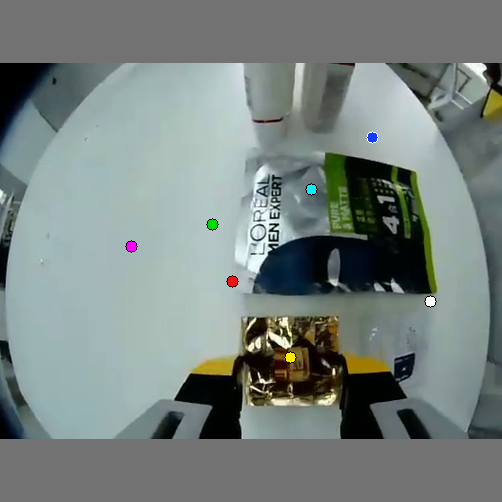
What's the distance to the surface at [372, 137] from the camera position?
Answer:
Approximately 15.6 cm
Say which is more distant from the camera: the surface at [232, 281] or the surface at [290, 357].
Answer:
The surface at [232, 281]
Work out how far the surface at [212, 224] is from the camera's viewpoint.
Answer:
Approximately 14.8 cm
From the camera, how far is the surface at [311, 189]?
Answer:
Approximately 14.3 cm
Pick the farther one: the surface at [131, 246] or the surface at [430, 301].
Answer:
The surface at [131, 246]
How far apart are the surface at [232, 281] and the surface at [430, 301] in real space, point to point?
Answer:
Approximately 15.6 cm
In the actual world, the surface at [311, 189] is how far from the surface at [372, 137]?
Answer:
Approximately 10.5 cm
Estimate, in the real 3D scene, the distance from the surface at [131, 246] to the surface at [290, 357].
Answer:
Approximately 15.5 cm
